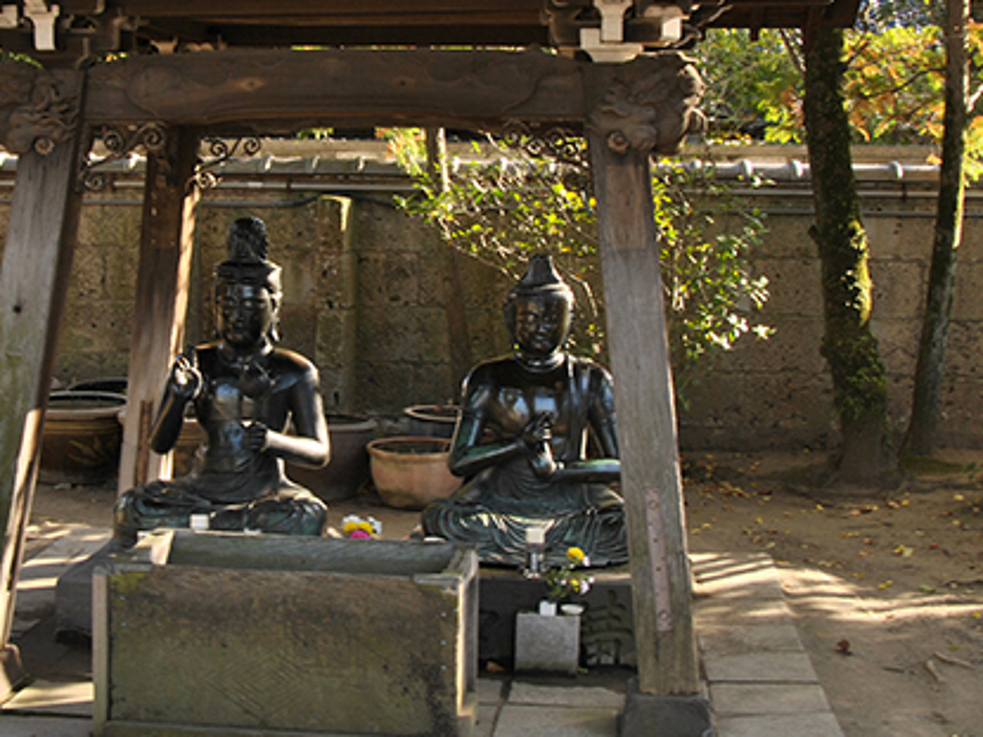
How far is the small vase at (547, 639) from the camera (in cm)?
551.8
